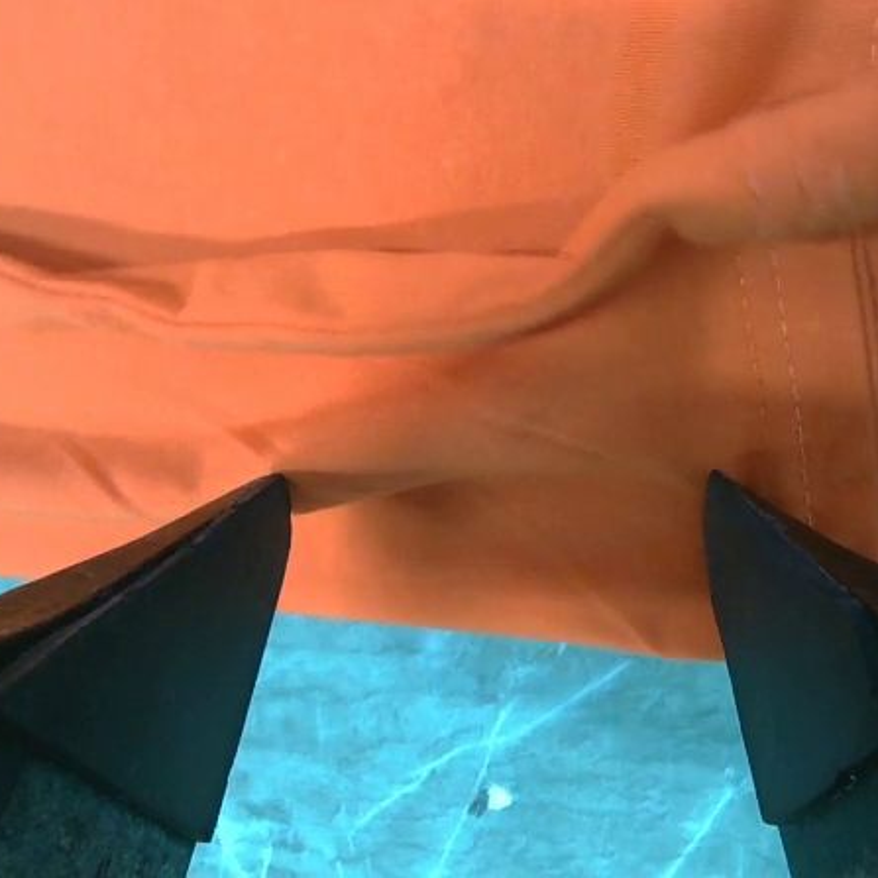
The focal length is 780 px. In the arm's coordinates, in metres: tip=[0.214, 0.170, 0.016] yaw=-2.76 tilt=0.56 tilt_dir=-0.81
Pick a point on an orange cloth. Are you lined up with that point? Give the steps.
Orange cloth: pixel (493, 238)
Going straight down, the gripper lands at: (504, 477)
Gap right in the picture ~ -0.003 m
Gap up in the picture ~ 0.047 m
Picture right, in the arm's axes = (cos(yaw), sin(yaw)) = (cos(-2.76), sin(-2.76)) = (-0.928, -0.372)
Picture up, in the arm's axes = (-sin(yaw), cos(yaw)) = (0.372, -0.928)
Move = gap right * picture right + gap up * picture up = -0.003 * (-0.928, -0.372) + 0.047 * (0.372, -0.928) = (0.020, -0.043) m
New position = tip + move = (0.214, 0.170) + (0.020, -0.043) = (0.234, 0.127) m
Length of the move = sqrt(0.020**2 + (-0.043)**2) = 0.047 m
Lined up (within 0.02 m)? 0.047 >= 0.02, so no
